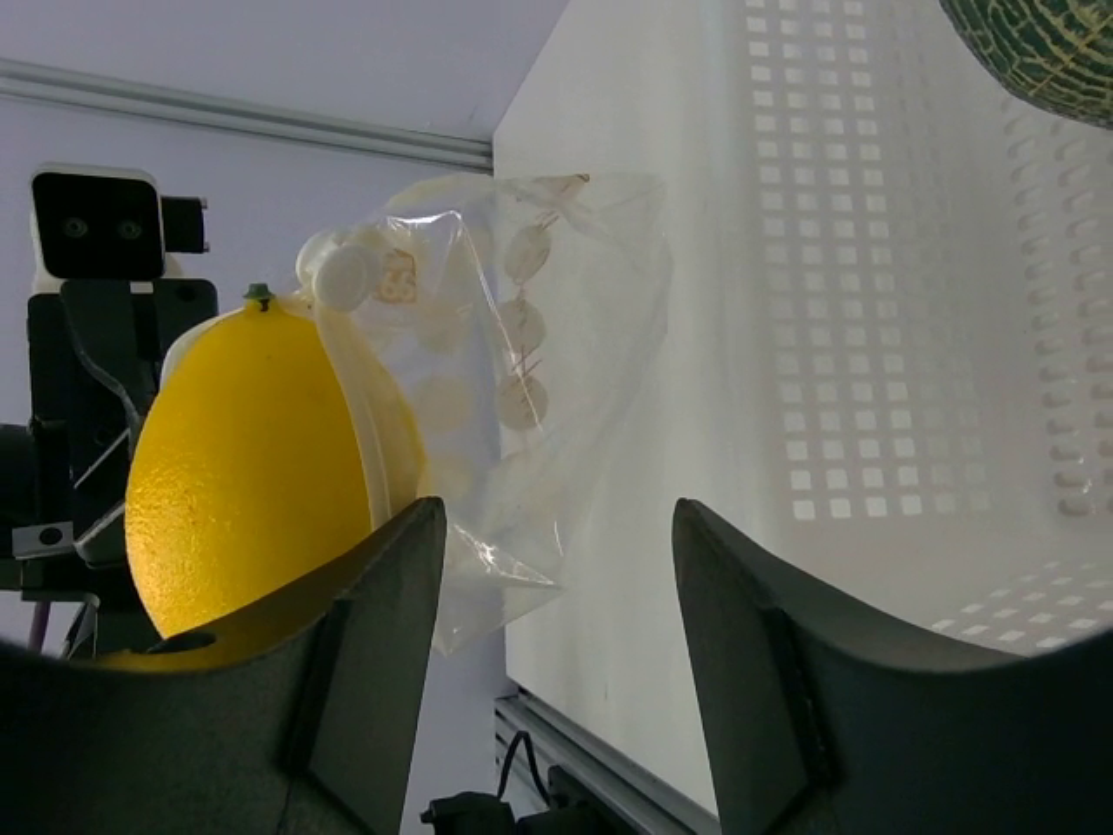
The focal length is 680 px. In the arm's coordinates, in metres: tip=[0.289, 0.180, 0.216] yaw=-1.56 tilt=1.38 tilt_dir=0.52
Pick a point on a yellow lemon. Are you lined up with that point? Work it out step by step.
Yellow lemon: at (246, 482)
Where the gripper would land if it went straight down: right of the picture
Error right in the picture ≈ -0.016 m
Error up in the picture ≈ 0.006 m
Picture right, in the arm's axes = (cos(yaw), sin(yaw)) = (cos(-1.56), sin(-1.56)) = (0.011, -1.000)
Picture up, in the arm's axes = (-sin(yaw), cos(yaw)) = (1.000, 0.011)
Move = error right * picture right + error up * picture up = -0.016 * (0.011, -1.000) + 0.006 * (1.000, 0.011) = (0.006, 0.016) m
New position = tip + move = (0.289, 0.180) + (0.006, 0.016) = (0.295, 0.196) m
Length of the move = sqrt(0.006^2 + 0.016^2) = 0.017 m
Lined up (within 0.02 m)? 0.017 < 0.02, so yes
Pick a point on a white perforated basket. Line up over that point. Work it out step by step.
White perforated basket: at (922, 244)
Where the gripper would land if it went straight down: right of the picture
Error right in the picture ≈ -0.044 m
Error up in the picture ≈ 0.105 m
Picture right, in the arm's axes = (cos(yaw), sin(yaw)) = (cos(-1.56), sin(-1.56)) = (0.011, -1.000)
Picture up, in the arm's axes = (-sin(yaw), cos(yaw)) = (1.000, 0.011)
Move = error right * picture right + error up * picture up = -0.044 * (0.011, -1.000) + 0.105 * (1.000, 0.011) = (0.105, 0.045) m
New position = tip + move = (0.289, 0.180) + (0.105, 0.045) = (0.394, 0.225) m
Length of the move = sqrt(0.105^2 + 0.045^2) = 0.114 m
Already lined up (within 0.02 m)? 0.114 >= 0.02, so no
